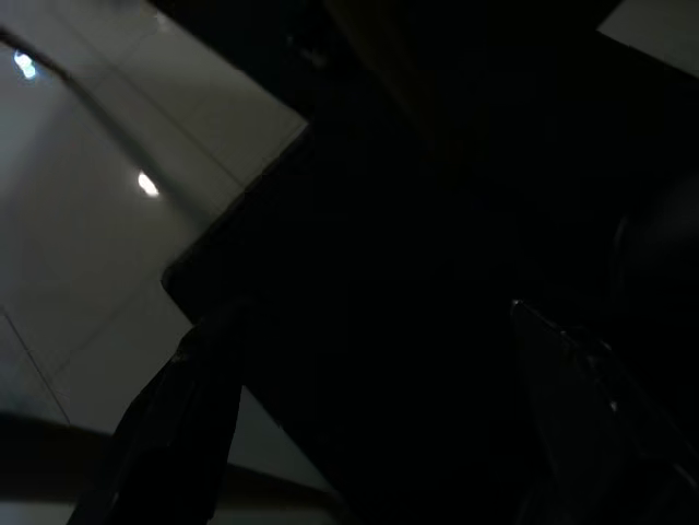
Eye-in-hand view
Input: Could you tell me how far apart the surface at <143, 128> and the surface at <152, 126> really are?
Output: ~0.023 m
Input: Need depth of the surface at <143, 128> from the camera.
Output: ~1.014 m
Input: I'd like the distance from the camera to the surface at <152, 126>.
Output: ~1.010 m
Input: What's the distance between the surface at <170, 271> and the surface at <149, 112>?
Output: ~0.414 m
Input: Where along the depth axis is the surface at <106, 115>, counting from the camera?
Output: ~1.052 m
